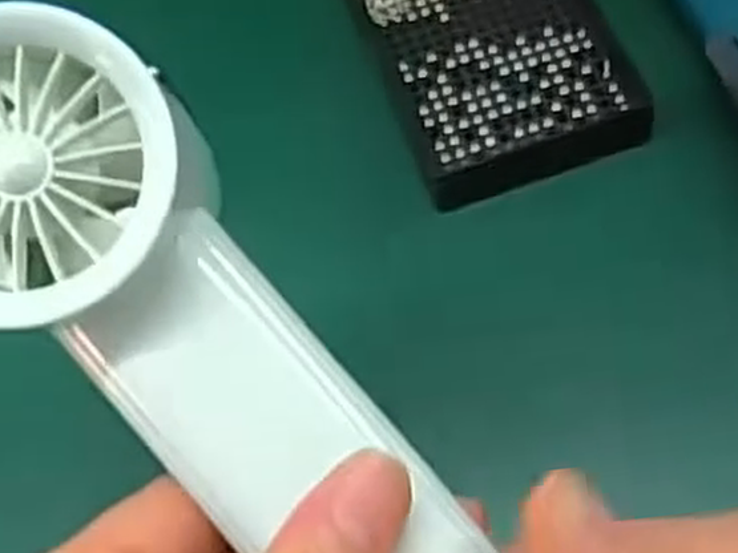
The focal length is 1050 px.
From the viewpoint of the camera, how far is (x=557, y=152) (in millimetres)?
393

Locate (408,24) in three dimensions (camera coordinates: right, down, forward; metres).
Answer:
(0.017, -0.104, 0.425)

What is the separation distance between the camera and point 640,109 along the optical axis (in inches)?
15.28

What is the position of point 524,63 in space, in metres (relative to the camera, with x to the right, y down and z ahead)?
(0.063, -0.085, 0.409)

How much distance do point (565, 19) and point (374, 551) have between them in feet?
0.899

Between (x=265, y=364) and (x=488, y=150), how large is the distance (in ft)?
0.629

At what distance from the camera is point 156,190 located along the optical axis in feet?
0.680

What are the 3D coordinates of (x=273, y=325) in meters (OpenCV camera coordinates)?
(-0.020, 0.010, 0.224)

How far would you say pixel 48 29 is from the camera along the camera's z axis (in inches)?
8.17

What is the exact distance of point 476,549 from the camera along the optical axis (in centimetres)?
22.1

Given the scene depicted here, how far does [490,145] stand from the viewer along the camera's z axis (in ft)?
1.282

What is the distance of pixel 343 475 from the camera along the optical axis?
8.31 inches

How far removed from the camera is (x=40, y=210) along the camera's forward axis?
0.209 metres

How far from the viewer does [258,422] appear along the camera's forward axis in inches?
8.85
